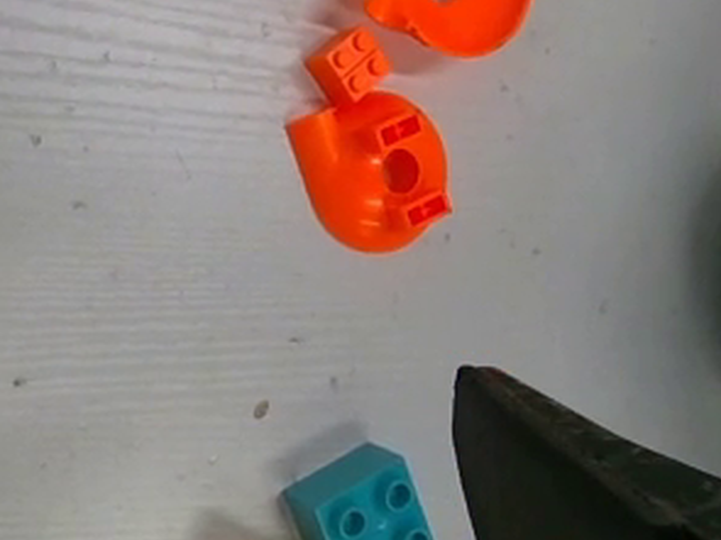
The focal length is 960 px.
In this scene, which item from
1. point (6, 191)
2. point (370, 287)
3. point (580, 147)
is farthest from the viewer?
point (580, 147)

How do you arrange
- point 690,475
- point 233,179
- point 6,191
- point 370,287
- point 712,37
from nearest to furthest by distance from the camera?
point 690,475
point 6,191
point 233,179
point 370,287
point 712,37

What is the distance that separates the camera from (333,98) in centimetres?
27.7

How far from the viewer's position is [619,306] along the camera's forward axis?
1.120 feet

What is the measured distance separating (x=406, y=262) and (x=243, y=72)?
0.077 m

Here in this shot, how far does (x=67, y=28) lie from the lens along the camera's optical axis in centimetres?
23.9

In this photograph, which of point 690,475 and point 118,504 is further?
point 118,504

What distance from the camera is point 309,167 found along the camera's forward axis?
27.5 cm

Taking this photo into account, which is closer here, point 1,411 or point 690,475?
point 690,475

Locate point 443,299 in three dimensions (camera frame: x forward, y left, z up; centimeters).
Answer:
(30.4, -2.5, -0.9)

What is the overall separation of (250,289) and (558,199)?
11.3 cm

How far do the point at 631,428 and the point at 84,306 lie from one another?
7.84 inches

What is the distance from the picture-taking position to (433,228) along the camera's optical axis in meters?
0.301

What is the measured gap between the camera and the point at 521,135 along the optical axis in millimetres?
317

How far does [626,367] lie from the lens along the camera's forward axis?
345 millimetres

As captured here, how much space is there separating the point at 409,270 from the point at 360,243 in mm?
21

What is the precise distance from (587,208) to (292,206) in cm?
10.9

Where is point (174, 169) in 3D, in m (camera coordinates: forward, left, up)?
(0.257, 0.051, 0.027)

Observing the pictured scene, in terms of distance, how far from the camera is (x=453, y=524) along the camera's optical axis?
31.1cm

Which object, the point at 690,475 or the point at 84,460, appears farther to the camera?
the point at 84,460

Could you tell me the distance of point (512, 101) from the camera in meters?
0.314

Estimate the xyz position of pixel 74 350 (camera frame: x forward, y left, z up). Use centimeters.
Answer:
(24.4, 7.5, -2.1)

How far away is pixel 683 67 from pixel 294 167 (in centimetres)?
15.4
